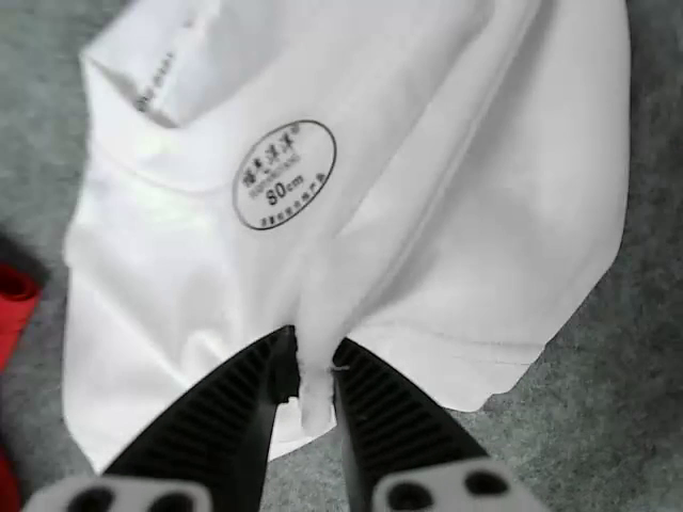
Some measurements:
The camera is separated from the point at column 421, row 445 by 3 inches.
Relative to the camera, the point at column 650, row 239 sits at a depth of 7 inches.
The camera sees the point at column 279, row 354 at a depth of 5 inches.
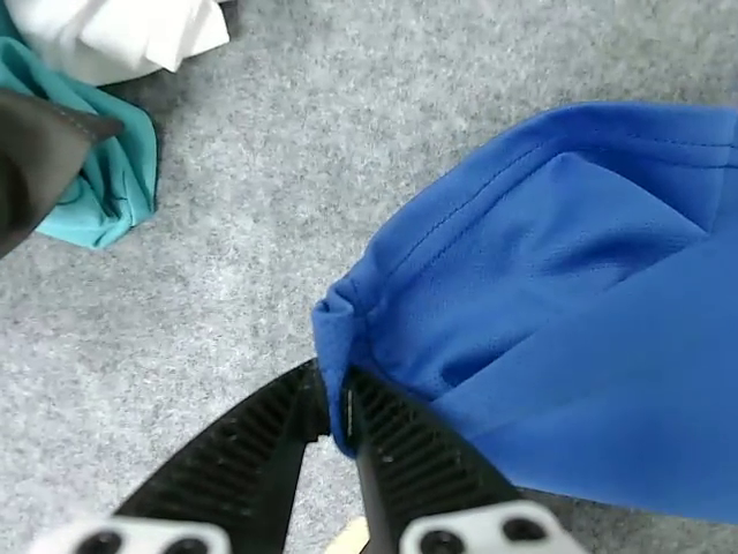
The camera is separated from the teal shirt at column 105, row 173 by 7 inches.
Relative to the camera, the point at column 405, row 135 sits at a depth of 7 inches.
The camera sees the white shirt at column 117, row 35 at a depth of 7 inches.
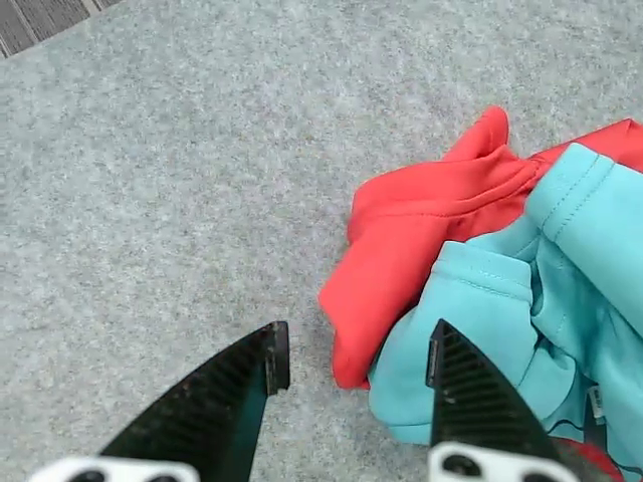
The camera is separated from the small tag at column 594, row 401 by 8 inches.
Relative to the camera, the point at column 260, row 145 sits at a depth of 10 inches.
The camera sees the point at column 79, row 301 at a depth of 10 inches.
